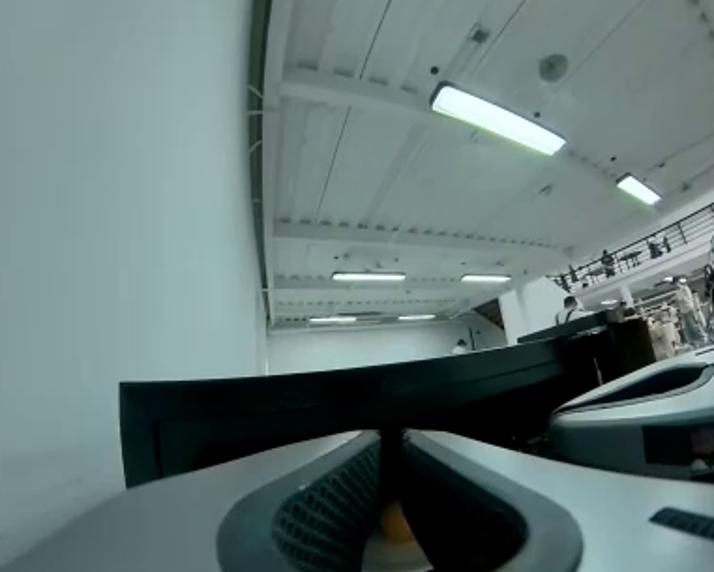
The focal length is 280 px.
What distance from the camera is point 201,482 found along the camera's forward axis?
67 millimetres

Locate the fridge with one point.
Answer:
(336, 402)

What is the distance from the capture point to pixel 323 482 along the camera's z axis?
76 mm

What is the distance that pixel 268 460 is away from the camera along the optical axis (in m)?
0.083

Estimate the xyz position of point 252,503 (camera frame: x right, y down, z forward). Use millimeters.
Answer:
(-29, 56, 61)

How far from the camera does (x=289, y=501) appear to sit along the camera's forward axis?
0.211ft

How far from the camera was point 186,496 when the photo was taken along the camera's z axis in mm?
60

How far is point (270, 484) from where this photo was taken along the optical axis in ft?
0.224

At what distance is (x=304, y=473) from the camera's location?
0.247 ft

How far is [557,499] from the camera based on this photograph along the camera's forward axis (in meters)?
0.048

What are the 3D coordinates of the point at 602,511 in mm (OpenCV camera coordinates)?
(54, 51, 38)
